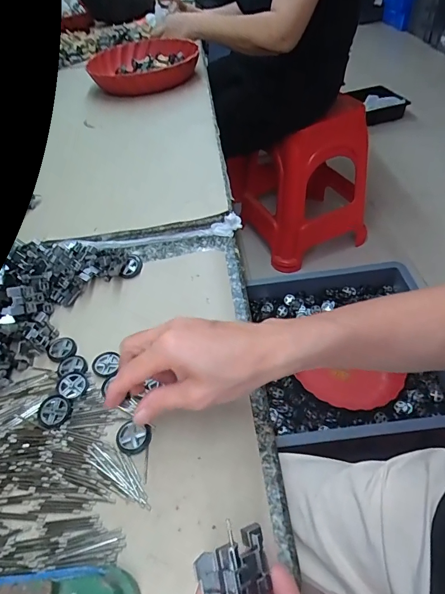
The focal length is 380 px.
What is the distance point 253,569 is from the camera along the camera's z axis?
21.1 cm

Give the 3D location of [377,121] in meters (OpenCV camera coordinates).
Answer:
(0.793, -0.899, 1.966)

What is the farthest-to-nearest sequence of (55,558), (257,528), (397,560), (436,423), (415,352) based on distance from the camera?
1. (436,423)
2. (397,560)
3. (415,352)
4. (55,558)
5. (257,528)

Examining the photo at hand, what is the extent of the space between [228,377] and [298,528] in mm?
315

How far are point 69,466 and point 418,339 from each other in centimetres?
30.0

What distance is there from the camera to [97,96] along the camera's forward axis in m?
0.797

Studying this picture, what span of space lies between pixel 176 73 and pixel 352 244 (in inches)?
35.82

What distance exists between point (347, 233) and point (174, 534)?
1.281 metres

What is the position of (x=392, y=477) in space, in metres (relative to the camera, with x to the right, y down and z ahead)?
(0.194, 0.207, 0.439)

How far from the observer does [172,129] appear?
0.706 m

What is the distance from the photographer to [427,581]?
1.193 feet

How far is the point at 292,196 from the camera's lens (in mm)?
1283

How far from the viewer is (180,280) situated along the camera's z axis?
0.436 m

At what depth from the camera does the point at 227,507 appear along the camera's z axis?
279mm

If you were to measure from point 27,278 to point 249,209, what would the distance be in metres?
1.144

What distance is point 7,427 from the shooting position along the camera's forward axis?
33.2cm

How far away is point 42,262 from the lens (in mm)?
432

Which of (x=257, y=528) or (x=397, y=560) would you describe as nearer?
(x=257, y=528)

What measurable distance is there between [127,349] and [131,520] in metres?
0.123

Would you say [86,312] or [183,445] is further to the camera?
[86,312]

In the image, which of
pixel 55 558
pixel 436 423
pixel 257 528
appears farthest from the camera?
pixel 436 423

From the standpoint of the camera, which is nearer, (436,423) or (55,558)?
(55,558)

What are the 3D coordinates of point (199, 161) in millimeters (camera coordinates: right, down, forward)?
(-43, -256, 730)
